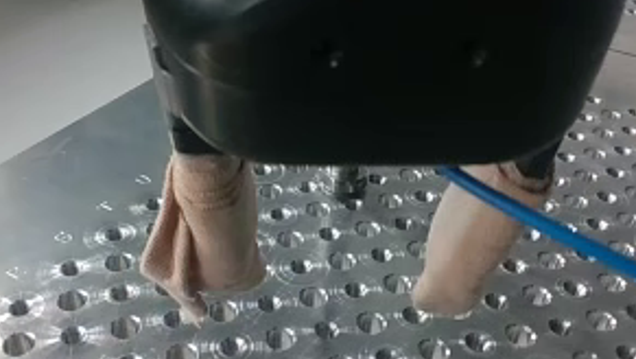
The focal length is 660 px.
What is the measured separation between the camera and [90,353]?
7.14 inches

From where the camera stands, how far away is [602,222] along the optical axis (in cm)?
24.9

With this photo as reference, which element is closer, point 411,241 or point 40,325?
point 40,325

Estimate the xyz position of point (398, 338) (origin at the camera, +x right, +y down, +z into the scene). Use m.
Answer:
(0.024, 0.047, 0.194)

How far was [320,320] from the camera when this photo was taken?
0.20m

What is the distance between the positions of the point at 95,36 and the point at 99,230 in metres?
1.80

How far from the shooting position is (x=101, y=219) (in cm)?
22.9

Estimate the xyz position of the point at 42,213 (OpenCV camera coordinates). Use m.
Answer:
(-0.095, 0.012, 0.229)

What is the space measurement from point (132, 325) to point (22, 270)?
43 millimetres

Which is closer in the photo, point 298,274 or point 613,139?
point 298,274

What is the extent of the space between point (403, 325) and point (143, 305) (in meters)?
0.08

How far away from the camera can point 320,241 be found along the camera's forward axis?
8.95 inches

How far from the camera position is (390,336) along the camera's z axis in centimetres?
19.5

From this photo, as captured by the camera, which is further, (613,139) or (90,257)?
(613,139)

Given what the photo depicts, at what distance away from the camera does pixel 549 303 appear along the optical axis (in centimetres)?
21.1

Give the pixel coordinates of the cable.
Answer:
(608, 257)

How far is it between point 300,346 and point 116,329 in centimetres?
5.4

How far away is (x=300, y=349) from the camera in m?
0.19
